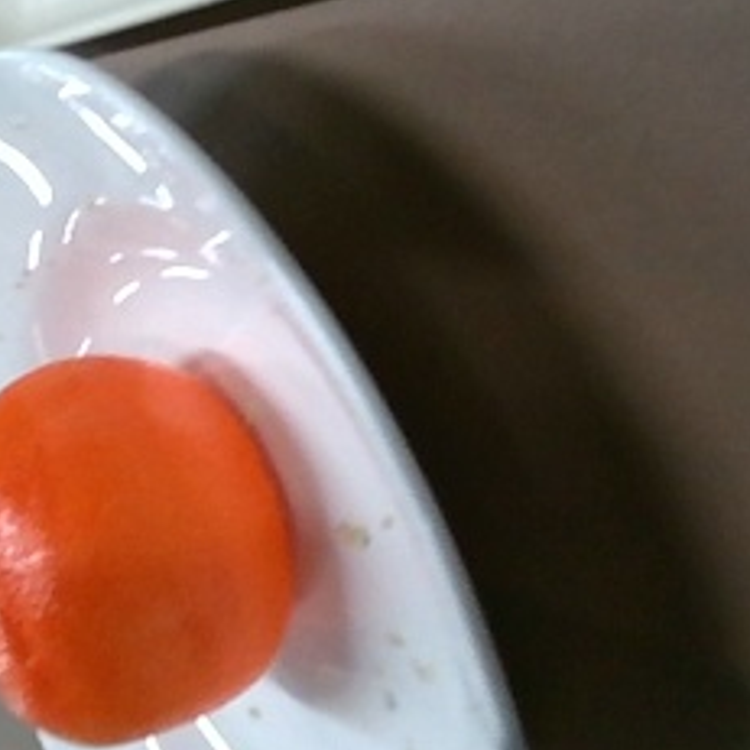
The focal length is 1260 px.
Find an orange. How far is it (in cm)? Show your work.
Position in the image: (112, 508)
Edges: (53, 366), (182, 720)
Size in the image = sqrt((182 - 53)^2 + (720 - 366)^2) = 377 px
Real size: about 6.9 cm
Distance = focal length * real size / size in the image = 1260 * 6.9 / 377 = 23.1 cm
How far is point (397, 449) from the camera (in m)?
0.158
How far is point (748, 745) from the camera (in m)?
0.168
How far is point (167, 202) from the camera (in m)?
0.215
